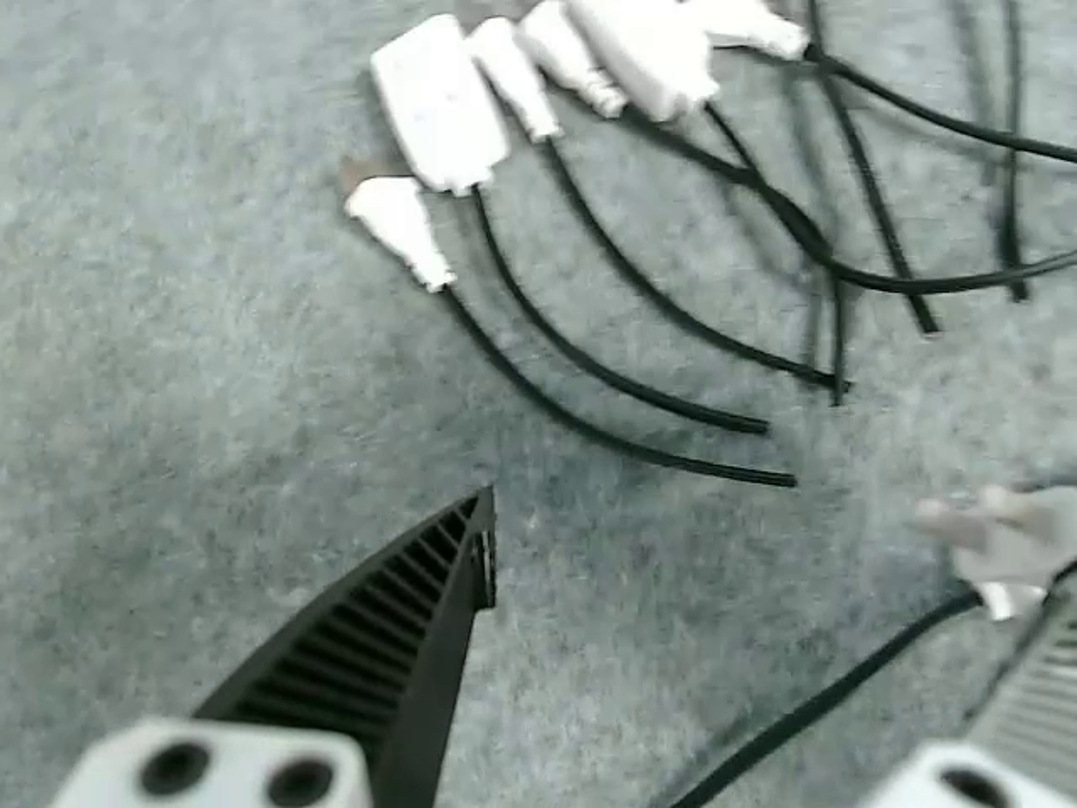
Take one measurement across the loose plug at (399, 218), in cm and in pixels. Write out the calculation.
Actual span: about 2.1 cm
Opposite edges: (378, 241), (420, 197)
Span in pixels = sqrt((420 - 378)^2 + (241 - 197)^2) = 61 px
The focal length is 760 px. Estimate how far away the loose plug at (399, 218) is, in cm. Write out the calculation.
Distance from the camera = focal length * actual span / span in pixels = 760 * 2.1 / 61 = 26.2 cm
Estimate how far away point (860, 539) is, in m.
0.212
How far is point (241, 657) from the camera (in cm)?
24.0
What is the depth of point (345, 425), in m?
0.246
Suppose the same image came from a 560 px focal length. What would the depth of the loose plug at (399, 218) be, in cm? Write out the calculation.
Distance from the camera = focal length * actual span / span in pixels = 560 * 2.1 / 61 = 19.3 cm
